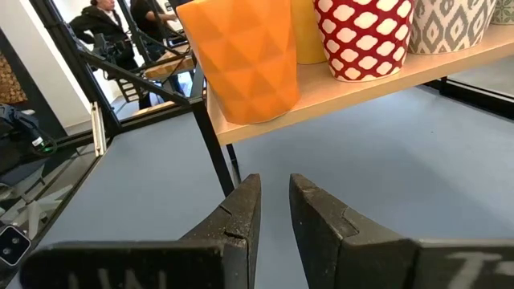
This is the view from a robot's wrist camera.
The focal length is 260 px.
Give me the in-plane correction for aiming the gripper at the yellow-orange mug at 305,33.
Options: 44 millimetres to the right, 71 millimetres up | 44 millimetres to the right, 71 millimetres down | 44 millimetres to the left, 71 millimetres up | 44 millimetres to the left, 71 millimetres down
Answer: 44 millimetres to the right, 71 millimetres up
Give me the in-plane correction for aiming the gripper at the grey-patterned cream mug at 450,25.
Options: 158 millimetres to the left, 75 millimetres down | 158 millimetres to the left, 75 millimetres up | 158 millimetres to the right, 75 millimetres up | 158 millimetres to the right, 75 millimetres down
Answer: 158 millimetres to the right, 75 millimetres up
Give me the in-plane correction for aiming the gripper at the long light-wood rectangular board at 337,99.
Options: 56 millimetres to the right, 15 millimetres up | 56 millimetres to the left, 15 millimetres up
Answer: 56 millimetres to the right, 15 millimetres up
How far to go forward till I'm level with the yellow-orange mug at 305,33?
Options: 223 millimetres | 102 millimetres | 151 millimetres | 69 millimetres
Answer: 223 millimetres
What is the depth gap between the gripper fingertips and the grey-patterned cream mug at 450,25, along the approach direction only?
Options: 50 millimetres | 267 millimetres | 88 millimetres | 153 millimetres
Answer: 153 millimetres
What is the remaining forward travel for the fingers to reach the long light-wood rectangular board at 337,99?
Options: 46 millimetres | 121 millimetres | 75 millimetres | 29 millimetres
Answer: 121 millimetres
